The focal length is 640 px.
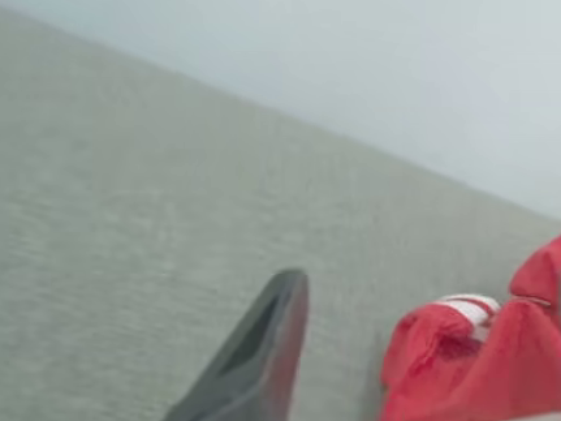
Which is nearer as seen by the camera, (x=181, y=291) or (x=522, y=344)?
(x=522, y=344)

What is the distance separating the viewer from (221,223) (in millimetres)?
276

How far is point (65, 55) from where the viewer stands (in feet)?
1.168

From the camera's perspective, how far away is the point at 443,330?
0.215m

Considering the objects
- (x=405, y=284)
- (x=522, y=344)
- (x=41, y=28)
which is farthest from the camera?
(x=41, y=28)

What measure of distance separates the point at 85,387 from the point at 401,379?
95 millimetres

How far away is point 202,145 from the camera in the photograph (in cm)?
32.5

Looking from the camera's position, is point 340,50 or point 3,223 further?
point 340,50

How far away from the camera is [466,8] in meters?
0.522

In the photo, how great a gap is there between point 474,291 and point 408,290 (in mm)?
42

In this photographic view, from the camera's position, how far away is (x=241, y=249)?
26.6cm

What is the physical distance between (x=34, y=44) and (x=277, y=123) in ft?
0.412

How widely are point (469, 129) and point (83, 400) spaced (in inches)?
18.32

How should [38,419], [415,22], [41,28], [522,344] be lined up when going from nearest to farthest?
[38,419] → [522,344] → [41,28] → [415,22]

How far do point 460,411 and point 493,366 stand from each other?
2.2 cm

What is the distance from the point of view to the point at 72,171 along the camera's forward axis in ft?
0.896

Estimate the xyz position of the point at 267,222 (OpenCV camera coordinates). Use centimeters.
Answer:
(-0.4, 0.6, 28.8)

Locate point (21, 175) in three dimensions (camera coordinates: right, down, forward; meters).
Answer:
(-0.093, -0.012, 0.260)

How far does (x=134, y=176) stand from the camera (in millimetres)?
284

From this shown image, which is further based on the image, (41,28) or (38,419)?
(41,28)

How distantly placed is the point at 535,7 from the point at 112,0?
13.34 inches

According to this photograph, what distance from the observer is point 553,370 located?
0.197 m

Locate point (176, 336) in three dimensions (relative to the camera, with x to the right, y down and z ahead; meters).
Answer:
(-0.033, 0.042, 0.218)
